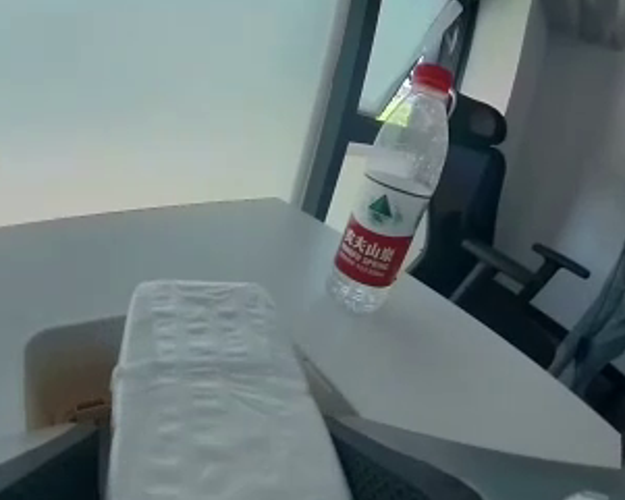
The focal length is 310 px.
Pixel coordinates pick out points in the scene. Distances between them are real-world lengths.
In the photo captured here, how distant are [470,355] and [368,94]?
142.4cm

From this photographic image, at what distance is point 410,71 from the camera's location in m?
1.625

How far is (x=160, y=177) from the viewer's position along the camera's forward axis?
73.5 centimetres

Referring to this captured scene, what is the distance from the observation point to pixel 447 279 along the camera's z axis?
1278 millimetres

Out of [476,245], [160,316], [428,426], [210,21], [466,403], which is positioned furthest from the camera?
[476,245]

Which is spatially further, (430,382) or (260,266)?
(260,266)

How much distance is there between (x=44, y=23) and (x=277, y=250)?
0.616m

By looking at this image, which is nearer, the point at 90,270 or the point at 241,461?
the point at 241,461

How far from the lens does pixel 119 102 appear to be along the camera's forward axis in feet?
1.869

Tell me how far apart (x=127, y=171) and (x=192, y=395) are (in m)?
0.755

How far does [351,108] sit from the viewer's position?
104.3 cm

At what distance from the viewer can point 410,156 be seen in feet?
0.877

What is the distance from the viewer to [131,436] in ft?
0.170

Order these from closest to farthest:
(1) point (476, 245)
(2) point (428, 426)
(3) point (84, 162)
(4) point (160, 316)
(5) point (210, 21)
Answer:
(4) point (160, 316) → (2) point (428, 426) → (3) point (84, 162) → (5) point (210, 21) → (1) point (476, 245)

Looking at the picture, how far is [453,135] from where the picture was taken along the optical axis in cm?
114.3

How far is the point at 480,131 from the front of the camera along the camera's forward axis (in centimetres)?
120.0

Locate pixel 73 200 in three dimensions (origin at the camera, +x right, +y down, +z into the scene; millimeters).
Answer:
(-536, -129, 578)

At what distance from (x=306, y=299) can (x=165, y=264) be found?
0.153 m

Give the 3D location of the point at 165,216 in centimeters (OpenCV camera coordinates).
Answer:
(-19.9, -4.9, 39.6)

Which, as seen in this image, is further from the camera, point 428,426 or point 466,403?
point 466,403

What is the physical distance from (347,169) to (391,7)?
2.441ft

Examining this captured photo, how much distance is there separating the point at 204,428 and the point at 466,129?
1348mm

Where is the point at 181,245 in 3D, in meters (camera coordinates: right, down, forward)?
(-0.150, -0.006, 0.342)
